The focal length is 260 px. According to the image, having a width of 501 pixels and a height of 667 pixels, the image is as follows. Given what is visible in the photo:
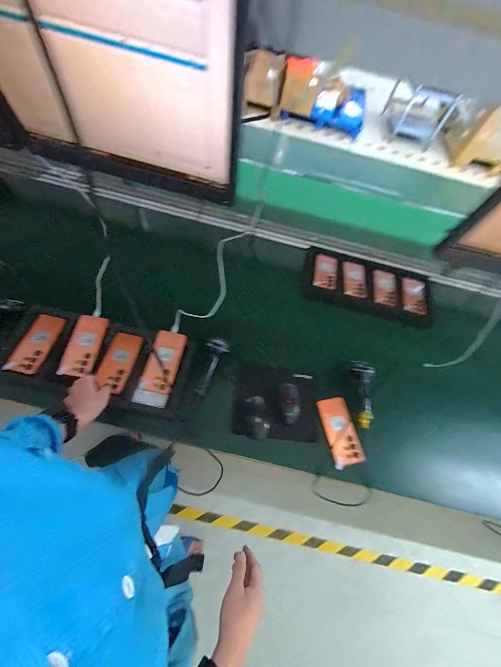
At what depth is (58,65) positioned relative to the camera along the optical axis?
362mm

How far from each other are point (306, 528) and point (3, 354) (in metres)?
1.314

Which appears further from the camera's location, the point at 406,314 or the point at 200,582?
the point at 200,582

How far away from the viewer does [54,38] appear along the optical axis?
313mm

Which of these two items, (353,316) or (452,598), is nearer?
(353,316)

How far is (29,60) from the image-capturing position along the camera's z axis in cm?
36.0

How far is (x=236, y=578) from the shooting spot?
0.439 meters

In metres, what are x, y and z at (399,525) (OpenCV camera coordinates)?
(0.653, 0.839, 1.139)

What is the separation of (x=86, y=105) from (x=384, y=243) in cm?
104.0

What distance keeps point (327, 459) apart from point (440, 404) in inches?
24.38

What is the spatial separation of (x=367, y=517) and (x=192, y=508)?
2.531 ft

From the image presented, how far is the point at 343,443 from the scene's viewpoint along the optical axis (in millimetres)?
685

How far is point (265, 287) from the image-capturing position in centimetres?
80.1

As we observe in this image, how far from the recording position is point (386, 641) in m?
1.035

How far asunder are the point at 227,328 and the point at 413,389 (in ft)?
2.721

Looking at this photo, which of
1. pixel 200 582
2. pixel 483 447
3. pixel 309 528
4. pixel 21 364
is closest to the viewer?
pixel 21 364

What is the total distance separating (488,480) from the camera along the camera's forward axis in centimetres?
82.1

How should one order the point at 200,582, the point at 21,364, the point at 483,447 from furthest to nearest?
the point at 200,582 → the point at 483,447 → the point at 21,364

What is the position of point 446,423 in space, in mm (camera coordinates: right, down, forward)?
(724, 334, 963)

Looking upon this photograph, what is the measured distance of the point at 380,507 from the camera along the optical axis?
3.710 feet

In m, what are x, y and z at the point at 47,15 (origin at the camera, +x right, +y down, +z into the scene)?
(-0.221, -0.345, 0.283)

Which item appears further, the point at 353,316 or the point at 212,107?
the point at 353,316

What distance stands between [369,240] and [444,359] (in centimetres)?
53.1
